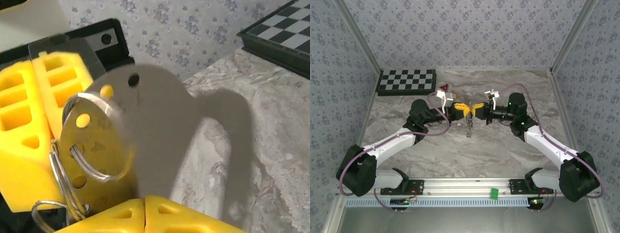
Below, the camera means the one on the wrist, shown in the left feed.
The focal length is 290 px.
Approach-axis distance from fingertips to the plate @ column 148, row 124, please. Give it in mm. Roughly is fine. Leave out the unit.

7

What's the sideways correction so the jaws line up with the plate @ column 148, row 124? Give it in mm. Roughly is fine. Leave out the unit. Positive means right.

1

